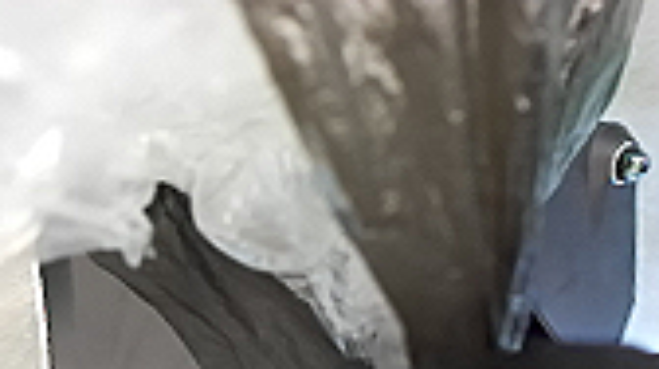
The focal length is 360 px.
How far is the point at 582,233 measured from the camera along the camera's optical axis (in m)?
0.44

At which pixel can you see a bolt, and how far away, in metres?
(633,162), 0.441 metres

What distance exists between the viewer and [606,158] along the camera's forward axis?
1.452 feet

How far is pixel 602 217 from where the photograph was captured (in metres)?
0.45

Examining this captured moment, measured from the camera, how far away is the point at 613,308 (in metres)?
0.48

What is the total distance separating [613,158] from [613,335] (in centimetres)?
24.1

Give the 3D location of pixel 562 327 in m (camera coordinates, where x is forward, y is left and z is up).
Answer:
(0.437, -0.287, -0.176)

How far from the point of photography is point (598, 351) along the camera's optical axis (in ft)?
0.23

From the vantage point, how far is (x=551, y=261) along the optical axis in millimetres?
423

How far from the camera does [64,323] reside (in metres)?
0.23

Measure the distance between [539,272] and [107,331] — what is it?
1.417ft

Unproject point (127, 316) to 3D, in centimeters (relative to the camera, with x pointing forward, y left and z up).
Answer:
(24.1, 13.7, -8.9)

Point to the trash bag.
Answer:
[421, 127]

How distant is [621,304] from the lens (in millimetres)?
486

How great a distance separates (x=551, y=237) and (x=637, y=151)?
162 millimetres
